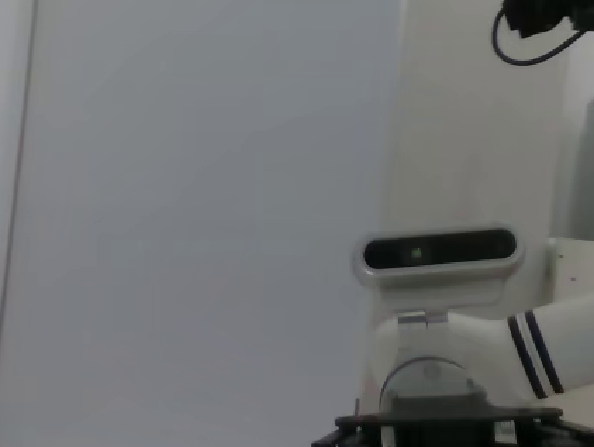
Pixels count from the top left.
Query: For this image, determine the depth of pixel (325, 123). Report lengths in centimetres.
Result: 86.1 cm
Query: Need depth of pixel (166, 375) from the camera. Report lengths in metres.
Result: 0.862 m
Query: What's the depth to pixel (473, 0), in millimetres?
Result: 1883 mm
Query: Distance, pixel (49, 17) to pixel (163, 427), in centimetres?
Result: 44.2 cm
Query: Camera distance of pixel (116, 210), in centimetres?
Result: 87.9 cm
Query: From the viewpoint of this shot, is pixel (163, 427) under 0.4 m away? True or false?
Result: False
